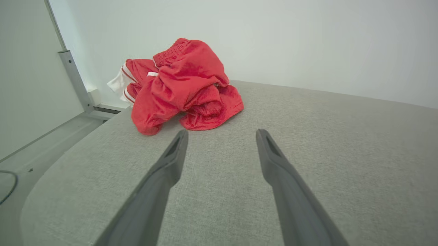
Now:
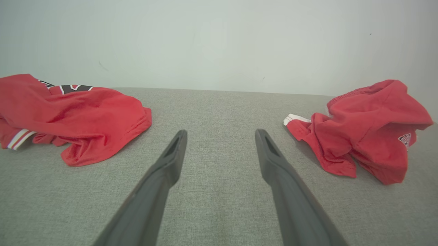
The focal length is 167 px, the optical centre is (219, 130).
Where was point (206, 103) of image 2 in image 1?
[289, 96]
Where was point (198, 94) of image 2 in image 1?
[279, 88]
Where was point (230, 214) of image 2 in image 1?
[323, 189]
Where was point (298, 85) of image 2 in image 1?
[383, 91]
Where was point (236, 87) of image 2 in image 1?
[310, 86]
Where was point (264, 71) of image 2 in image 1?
[345, 72]
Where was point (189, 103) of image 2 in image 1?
[272, 95]
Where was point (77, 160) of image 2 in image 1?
[193, 125]
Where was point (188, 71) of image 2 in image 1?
[264, 67]
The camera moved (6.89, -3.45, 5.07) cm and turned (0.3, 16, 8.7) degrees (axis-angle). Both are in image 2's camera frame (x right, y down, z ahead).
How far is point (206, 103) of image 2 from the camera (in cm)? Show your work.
Same point in image 1: (289, 96)
Lens distortion: small
With the camera's turn undone = (289, 96) rotated by (-0.3, -16, -8.7) degrees = (234, 93)
Shift in x = 234 - 206 = 28 px
Pixels from centre = 234 - 219 = 15 px
Depth = (focal length * move right - pixels from centre * move ahead) / shift = (167 * 6.89 - 15 * 5.07) / 28 = (1150.63 - 76.05) / 28 = 1074.58 / 28 = 38.4 cm
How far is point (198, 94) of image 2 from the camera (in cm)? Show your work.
Same point in image 1: (279, 88)
Lens distortion: small
With the camera's turn undone = (279, 88) rotated by (-0.3, -16, -8.7) degrees = (224, 86)
Shift in x = 224 - 198 = 26 px
Pixels from centre = 224 - 219 = 5 px
Depth = (focal length * move right - pixels from centre * move ahead) / shift = (167 * 6.89 - 5 * 5.07) / 26 = (1150.63 - 25.35) / 26 = 1125.28 / 26 = 43.3 cm
